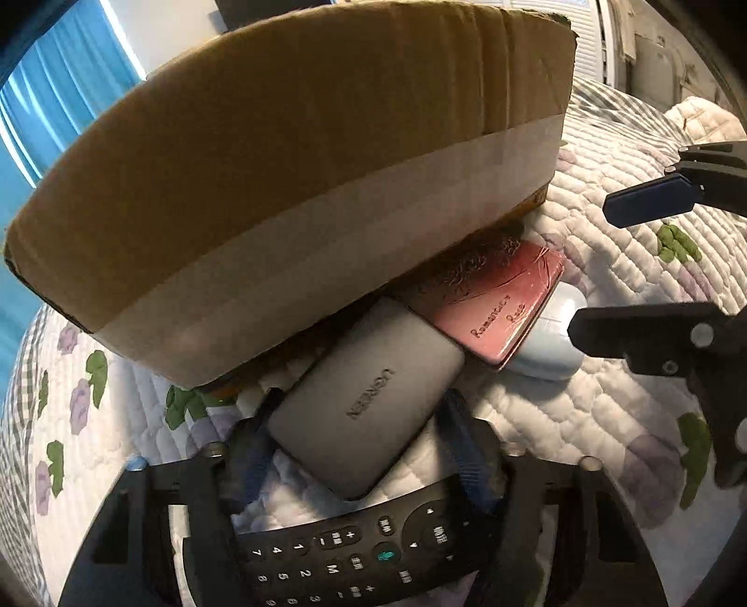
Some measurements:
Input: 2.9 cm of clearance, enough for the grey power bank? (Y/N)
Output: N
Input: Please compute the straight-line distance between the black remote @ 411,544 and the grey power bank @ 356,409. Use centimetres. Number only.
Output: 6.3
